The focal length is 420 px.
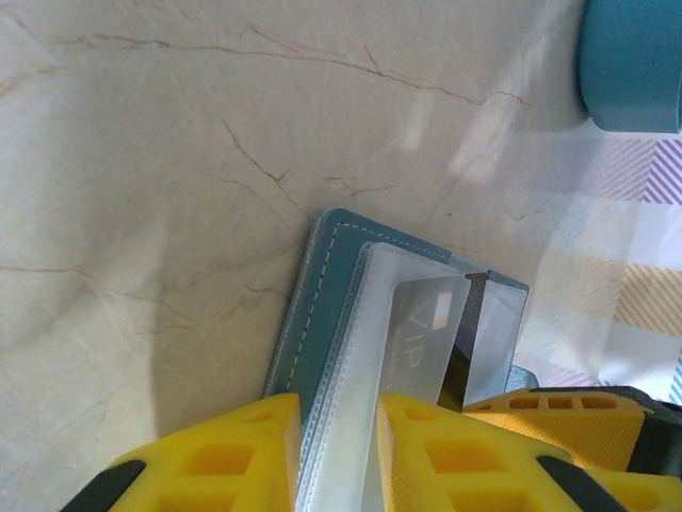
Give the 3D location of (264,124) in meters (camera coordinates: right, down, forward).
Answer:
(-0.013, -0.025, 0.078)

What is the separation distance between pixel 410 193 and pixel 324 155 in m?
0.038

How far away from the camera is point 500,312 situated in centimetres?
18.5

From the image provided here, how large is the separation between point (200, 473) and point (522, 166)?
173 mm

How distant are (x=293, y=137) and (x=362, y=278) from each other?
3.5 centimetres

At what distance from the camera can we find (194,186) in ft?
0.230

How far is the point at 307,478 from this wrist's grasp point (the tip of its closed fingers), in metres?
0.022

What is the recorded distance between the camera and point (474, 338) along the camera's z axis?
0.162 metres

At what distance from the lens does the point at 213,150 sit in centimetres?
7.2

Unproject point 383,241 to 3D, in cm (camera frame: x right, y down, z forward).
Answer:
(1.2, -0.4, 10.4)

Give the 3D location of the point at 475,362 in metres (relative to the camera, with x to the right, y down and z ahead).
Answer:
(0.059, 0.044, 0.175)

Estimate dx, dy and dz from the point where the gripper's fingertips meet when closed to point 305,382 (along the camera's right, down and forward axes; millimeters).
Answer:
(-7, -7, 2)

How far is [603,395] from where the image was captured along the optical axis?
0.146 metres

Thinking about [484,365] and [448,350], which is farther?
[484,365]

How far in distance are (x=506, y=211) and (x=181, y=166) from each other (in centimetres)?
15.0

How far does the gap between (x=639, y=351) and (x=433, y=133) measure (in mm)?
636

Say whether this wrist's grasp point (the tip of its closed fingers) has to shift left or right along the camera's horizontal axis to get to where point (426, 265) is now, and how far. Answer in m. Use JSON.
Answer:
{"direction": "right", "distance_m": 0.026}

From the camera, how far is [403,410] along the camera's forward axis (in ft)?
0.262

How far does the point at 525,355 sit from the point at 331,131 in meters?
0.216

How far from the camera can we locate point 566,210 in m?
0.257

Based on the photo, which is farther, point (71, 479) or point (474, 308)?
point (474, 308)

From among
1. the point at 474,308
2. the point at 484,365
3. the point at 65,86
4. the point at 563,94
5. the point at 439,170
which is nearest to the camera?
the point at 65,86

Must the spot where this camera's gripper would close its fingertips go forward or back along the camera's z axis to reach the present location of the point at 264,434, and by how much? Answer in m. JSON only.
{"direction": "back", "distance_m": 0.022}

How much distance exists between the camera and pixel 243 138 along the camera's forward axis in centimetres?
7.5

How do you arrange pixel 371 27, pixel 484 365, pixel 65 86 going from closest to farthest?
1. pixel 65 86
2. pixel 371 27
3. pixel 484 365

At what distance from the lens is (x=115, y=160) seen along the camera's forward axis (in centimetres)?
6.0
